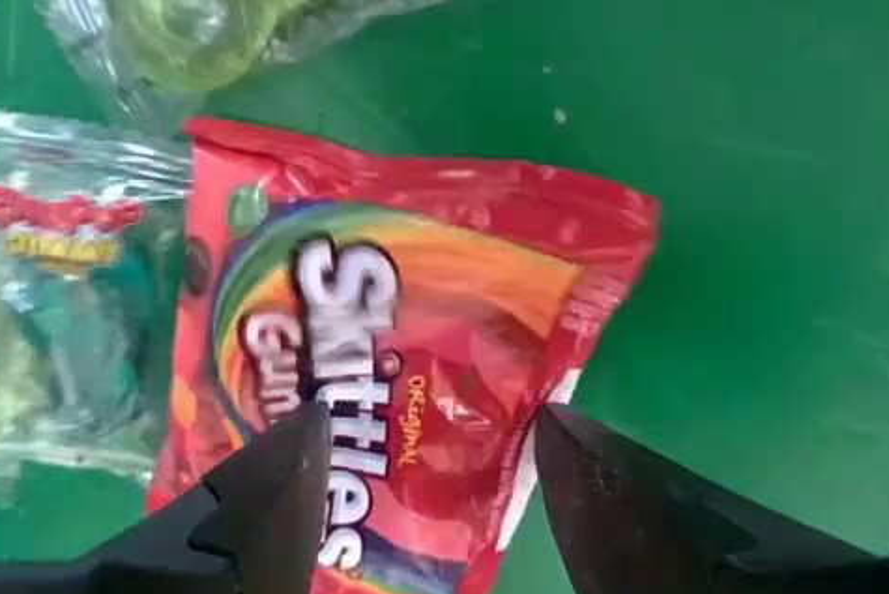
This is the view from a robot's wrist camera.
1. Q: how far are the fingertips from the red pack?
Approx. 30 millimetres.
